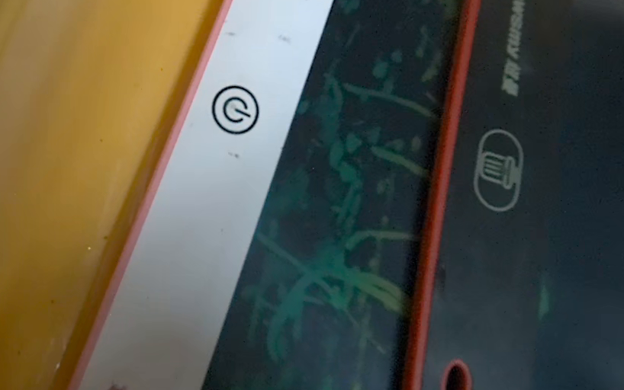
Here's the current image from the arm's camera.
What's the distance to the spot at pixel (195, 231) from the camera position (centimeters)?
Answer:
11.3
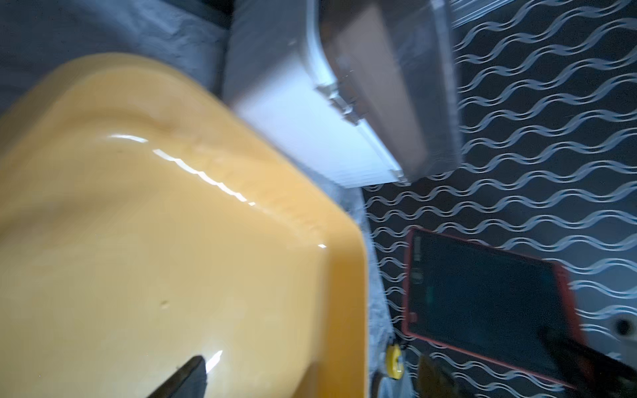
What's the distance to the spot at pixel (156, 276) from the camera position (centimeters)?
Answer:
16.5
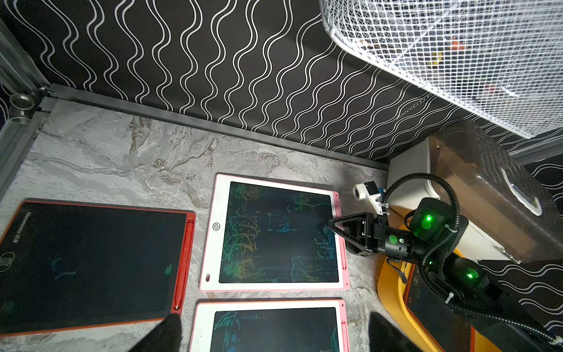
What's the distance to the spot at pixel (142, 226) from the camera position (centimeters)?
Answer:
30.7
